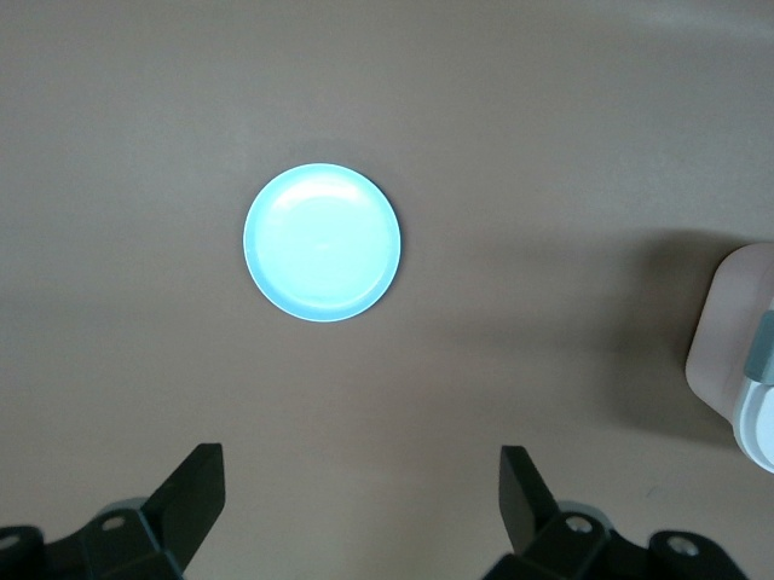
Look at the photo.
### Test: the light-blue plate at pixel x=321, y=226 width greater than 29 centimetres?
no

### How far back from the lens is the light-blue plate at pixel x=321, y=226? No need to be exact. Say it as you would aloud.
fifty-six centimetres

